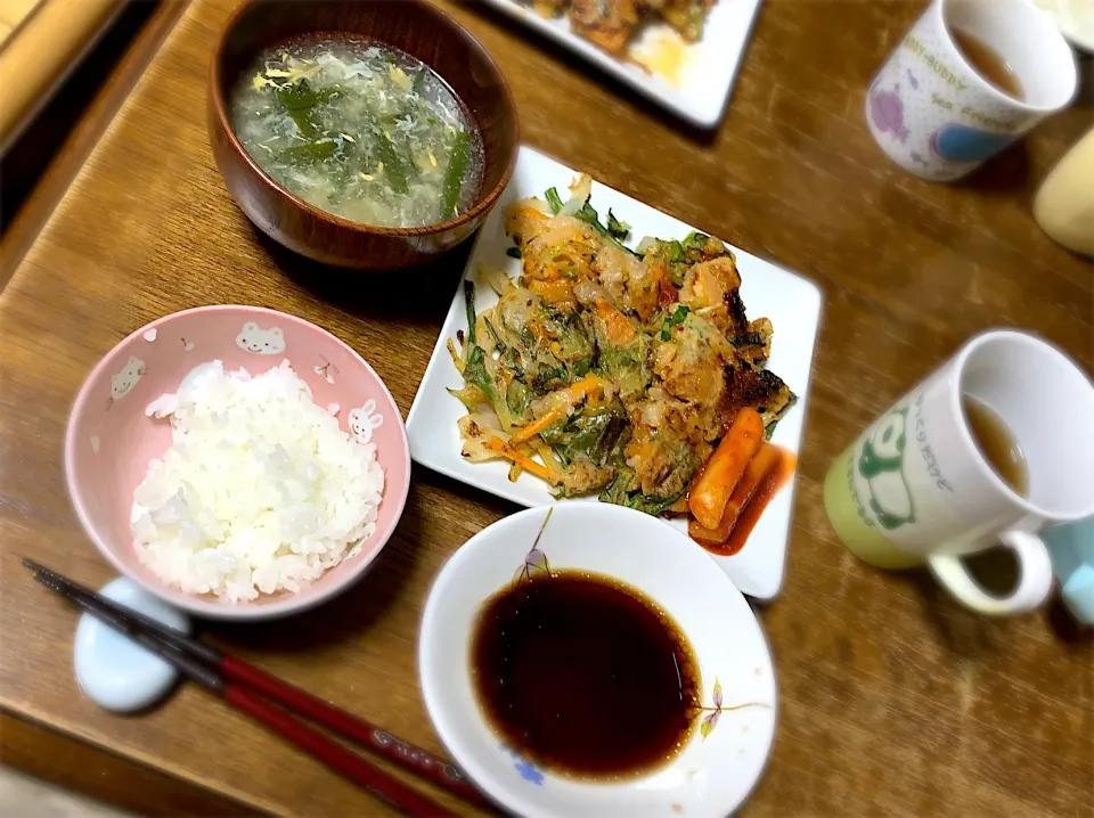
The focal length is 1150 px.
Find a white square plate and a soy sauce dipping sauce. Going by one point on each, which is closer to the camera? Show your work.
White square plate: at (643, 221), depth ≈ 50.3 cm
Soy sauce dipping sauce: at (584, 676), depth ≈ 41.0 cm
Depths: 41.0 < 50.3
Closer to the camera: soy sauce dipping sauce
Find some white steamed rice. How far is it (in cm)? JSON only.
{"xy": [253, 487], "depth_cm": 38.7}
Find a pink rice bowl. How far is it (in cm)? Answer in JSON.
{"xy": [144, 439], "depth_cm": 39.8}
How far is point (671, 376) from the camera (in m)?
0.462
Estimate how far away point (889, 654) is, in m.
0.460
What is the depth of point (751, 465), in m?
0.461
